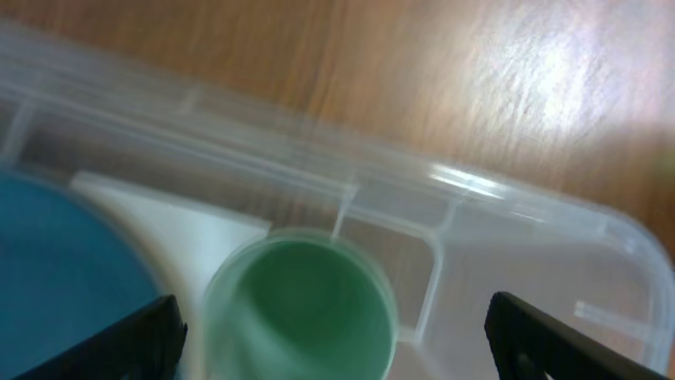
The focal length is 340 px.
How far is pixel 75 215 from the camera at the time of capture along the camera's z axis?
16.7cm

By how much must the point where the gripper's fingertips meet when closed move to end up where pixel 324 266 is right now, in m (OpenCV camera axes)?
(-0.008, 0.015, 0.125)

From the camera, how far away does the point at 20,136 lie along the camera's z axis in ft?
0.70

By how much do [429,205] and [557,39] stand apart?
0.16 meters

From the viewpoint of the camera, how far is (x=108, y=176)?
216 mm

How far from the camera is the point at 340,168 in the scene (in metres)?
0.23

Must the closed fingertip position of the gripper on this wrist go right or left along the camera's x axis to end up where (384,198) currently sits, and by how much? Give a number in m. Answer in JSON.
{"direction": "right", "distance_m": 0.032}

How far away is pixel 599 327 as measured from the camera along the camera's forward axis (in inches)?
9.56

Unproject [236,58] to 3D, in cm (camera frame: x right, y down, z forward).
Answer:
(-6.8, -8.8, 22.8)

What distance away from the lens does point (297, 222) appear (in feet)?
0.74

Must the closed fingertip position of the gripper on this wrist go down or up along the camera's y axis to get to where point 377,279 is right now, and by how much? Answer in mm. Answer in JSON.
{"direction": "down", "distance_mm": 24}

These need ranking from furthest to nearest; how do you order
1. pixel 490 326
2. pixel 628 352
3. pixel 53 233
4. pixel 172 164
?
pixel 628 352 → pixel 172 164 → pixel 53 233 → pixel 490 326

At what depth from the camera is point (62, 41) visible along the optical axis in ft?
0.72

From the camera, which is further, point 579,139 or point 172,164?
point 579,139

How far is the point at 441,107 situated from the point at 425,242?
0.310 ft

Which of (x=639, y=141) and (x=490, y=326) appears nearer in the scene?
(x=490, y=326)

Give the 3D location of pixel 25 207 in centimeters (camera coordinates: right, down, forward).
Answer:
(-15.4, 0.8, 16.7)

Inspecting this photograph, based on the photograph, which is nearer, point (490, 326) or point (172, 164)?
point (490, 326)

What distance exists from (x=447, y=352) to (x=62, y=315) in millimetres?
238

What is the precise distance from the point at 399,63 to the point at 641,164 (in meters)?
0.20

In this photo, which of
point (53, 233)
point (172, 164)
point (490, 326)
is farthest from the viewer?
point (172, 164)

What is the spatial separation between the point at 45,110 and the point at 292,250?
0.592 feet

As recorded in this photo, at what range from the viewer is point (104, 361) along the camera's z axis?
2.54 inches

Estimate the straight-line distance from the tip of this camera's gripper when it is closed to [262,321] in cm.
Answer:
13.2

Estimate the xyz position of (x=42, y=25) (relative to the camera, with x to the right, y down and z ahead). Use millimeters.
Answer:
(-190, -106, 218)

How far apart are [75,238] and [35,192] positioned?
0.104ft

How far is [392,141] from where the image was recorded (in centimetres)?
23.5
